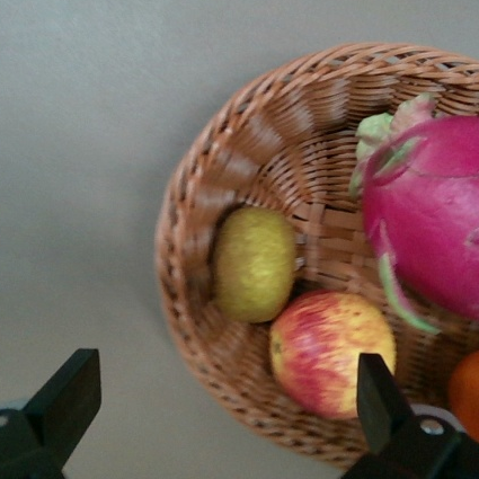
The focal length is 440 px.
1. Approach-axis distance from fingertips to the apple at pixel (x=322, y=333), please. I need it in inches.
Ignoring sideways offset, the apple at pixel (x=322, y=333) is ahead of the fingertips along the approach axis by 2.6 in.
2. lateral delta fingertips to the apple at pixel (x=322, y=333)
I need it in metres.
Relative to the jaws, the side-to-side position of the apple at pixel (x=322, y=333) is 0.045 m right.
